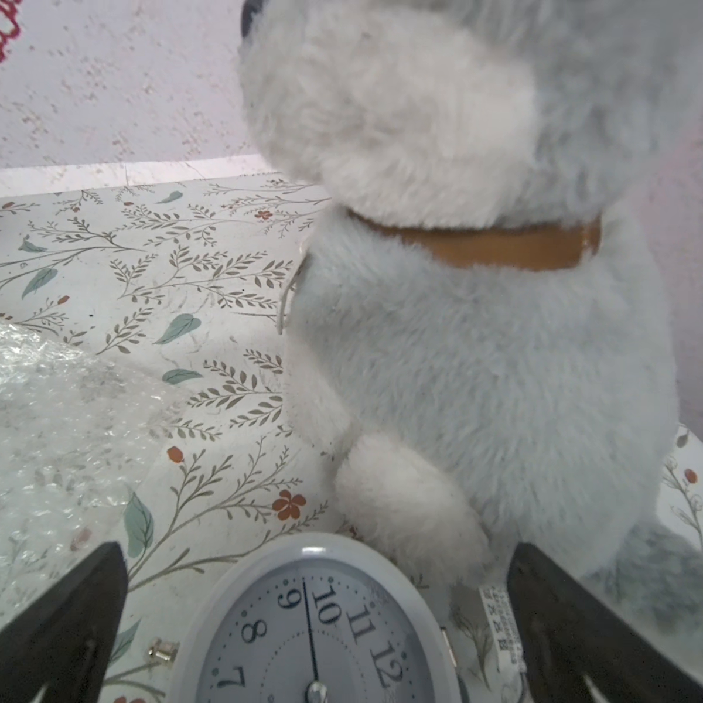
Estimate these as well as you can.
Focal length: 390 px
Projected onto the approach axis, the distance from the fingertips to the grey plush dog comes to 3cm.
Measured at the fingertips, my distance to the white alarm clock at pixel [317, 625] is 4cm.
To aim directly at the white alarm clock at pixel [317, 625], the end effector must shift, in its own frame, down.
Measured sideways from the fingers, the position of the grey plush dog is 5cm right.
